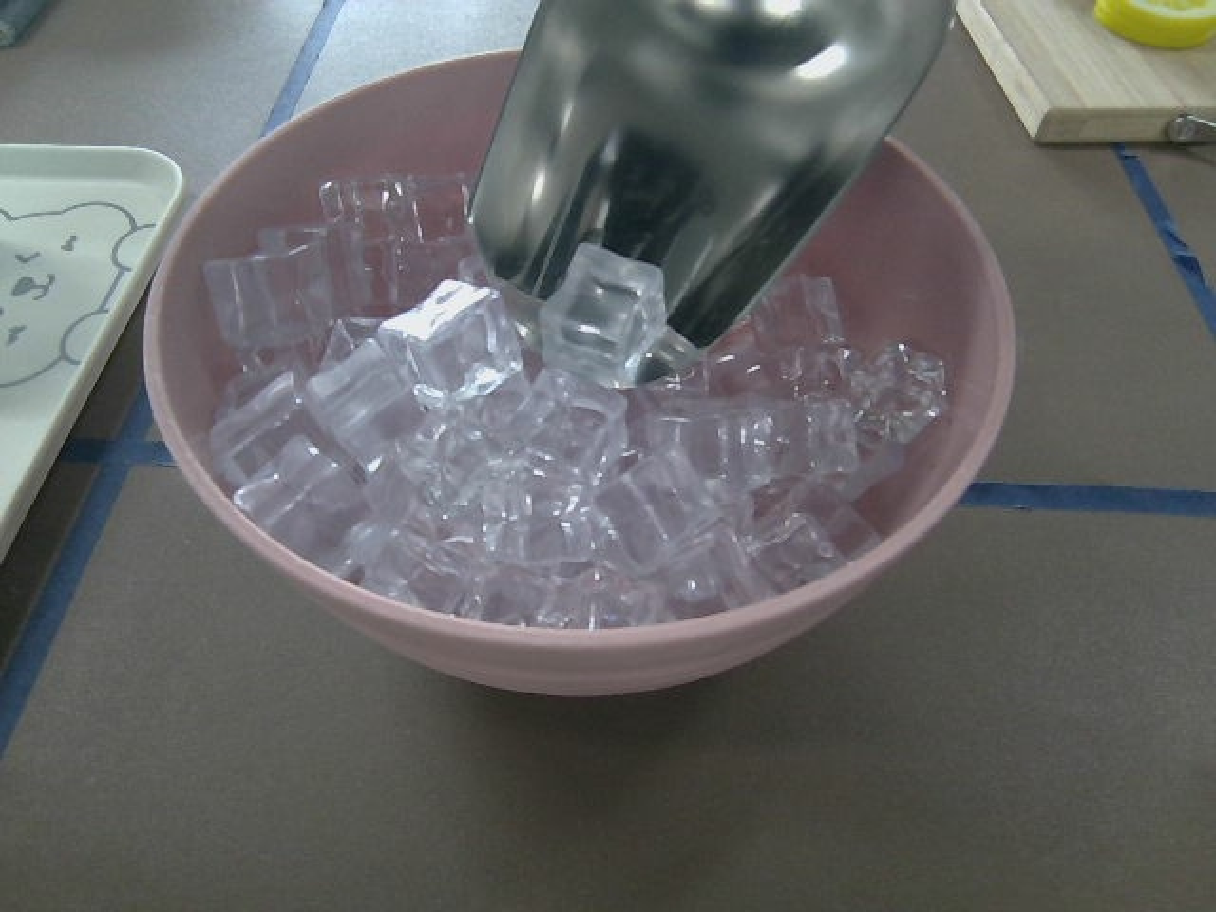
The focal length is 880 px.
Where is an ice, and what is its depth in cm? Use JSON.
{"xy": [458, 342], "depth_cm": 21.7}
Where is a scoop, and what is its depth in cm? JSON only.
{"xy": [686, 137], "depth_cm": 18.2}
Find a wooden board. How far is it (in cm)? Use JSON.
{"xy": [1078, 84], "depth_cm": 41.5}
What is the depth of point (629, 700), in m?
0.245
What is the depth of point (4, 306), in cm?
33.2
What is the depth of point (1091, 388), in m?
0.321
